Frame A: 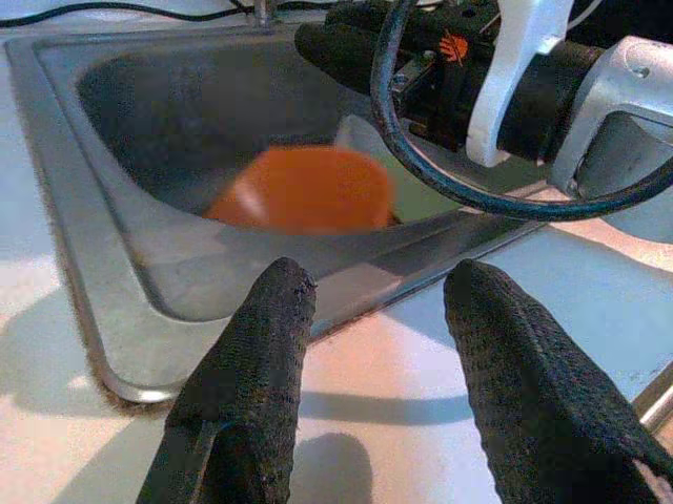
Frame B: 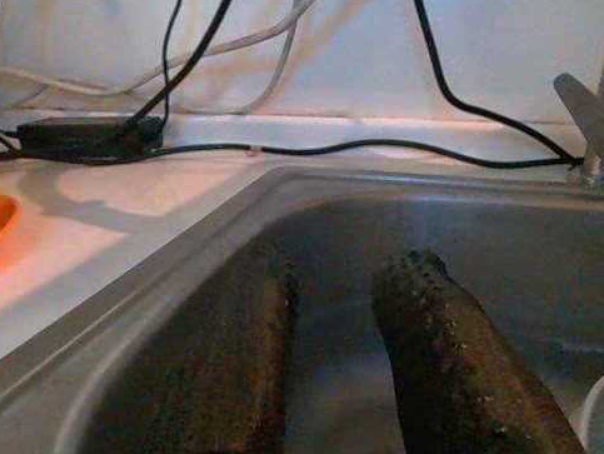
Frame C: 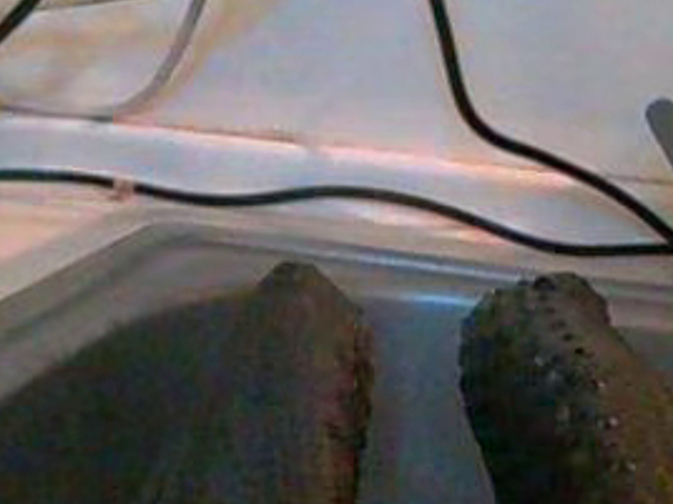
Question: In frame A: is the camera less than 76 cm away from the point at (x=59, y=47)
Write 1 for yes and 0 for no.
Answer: 1

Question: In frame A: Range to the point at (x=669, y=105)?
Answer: Approximately 13 cm

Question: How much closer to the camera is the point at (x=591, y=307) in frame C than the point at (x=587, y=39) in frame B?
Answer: 32 cm

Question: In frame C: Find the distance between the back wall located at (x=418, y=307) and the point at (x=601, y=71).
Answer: Approximately 16 cm

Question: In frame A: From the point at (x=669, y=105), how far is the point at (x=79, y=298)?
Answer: Approximately 20 cm

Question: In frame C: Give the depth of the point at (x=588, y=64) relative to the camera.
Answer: Approximately 50 cm

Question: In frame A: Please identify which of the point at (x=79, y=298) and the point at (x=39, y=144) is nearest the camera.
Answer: The point at (x=79, y=298)

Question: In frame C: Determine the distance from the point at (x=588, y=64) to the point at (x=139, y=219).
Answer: Approximately 24 cm

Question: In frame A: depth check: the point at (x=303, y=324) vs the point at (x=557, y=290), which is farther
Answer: The point at (x=557, y=290)

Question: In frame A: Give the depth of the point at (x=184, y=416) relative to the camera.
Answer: Approximately 6 cm

